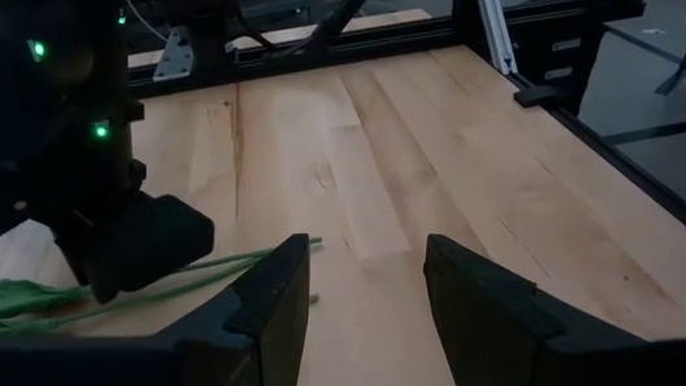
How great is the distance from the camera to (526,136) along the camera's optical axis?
1.360 ft

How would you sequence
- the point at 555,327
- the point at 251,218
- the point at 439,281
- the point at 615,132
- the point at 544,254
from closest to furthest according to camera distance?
the point at 555,327, the point at 439,281, the point at 544,254, the point at 251,218, the point at 615,132

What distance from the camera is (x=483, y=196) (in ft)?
1.168

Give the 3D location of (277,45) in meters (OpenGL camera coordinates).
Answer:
(-0.096, 0.216, -0.609)

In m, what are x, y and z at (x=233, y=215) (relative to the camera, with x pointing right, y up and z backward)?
(-0.096, -0.020, -0.367)

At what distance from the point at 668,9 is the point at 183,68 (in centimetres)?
359.1

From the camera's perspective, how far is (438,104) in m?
0.480

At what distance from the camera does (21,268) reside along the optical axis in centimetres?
34.0

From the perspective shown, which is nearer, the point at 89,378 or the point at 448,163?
the point at 89,378

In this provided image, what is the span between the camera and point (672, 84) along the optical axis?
7.004 feet

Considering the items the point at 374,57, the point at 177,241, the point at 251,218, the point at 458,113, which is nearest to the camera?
the point at 177,241

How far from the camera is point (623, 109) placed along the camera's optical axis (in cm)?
203.4

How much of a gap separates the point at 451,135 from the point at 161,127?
337 millimetres

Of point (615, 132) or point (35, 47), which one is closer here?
point (35, 47)

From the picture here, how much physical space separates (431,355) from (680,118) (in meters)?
2.291

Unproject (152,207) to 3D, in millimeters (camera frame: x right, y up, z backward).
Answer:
(-111, -9, -242)

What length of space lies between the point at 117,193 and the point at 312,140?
228mm

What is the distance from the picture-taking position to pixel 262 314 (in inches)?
2.58

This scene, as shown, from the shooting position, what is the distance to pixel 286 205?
371 mm

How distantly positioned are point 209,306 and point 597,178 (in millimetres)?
378

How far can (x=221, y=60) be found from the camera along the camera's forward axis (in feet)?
1.849

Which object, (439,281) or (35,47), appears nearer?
(439,281)

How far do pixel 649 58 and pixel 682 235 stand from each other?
2723 mm
